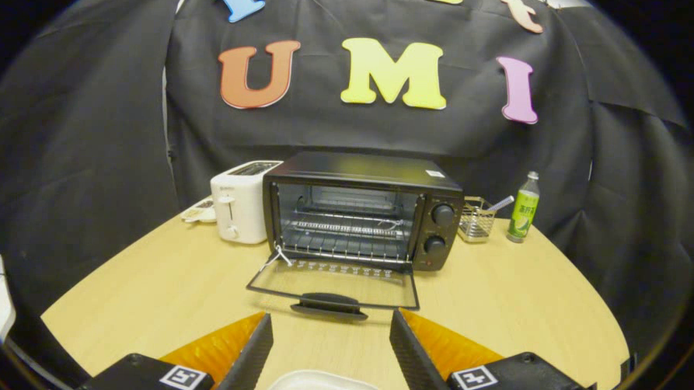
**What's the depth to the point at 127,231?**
That's 67.5cm.

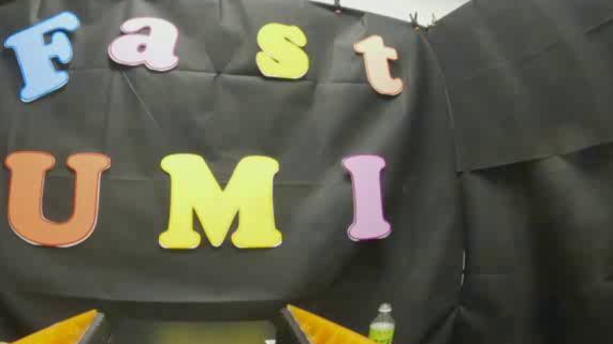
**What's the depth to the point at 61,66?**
That's 88.0cm.

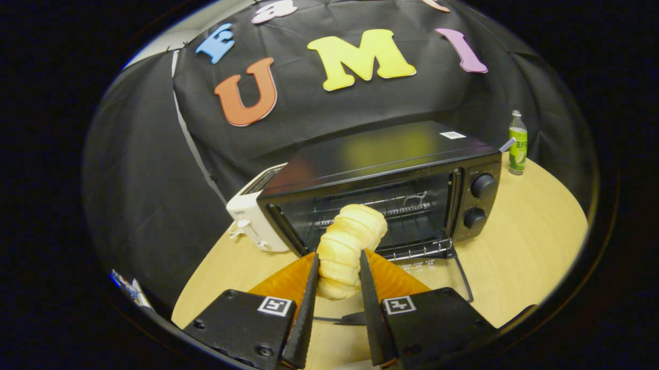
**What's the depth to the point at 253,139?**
That's 64.6cm.

